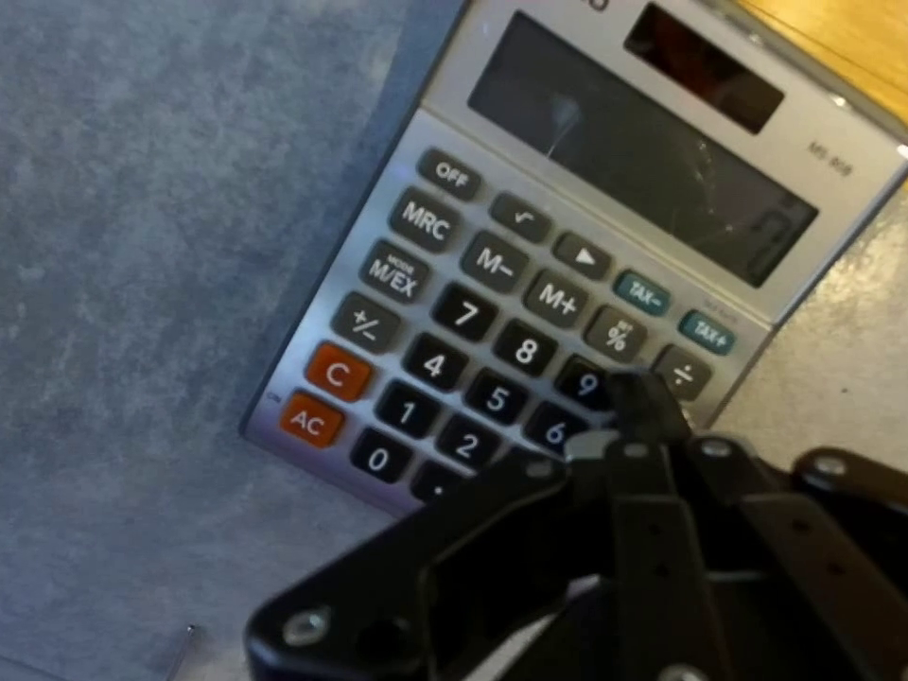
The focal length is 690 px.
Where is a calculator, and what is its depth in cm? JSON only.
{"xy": [641, 168], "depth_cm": 16.2}
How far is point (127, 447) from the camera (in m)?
0.183
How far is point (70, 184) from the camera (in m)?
0.170
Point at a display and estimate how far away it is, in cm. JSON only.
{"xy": [549, 96], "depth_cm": 15.7}
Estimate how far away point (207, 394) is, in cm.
18.2
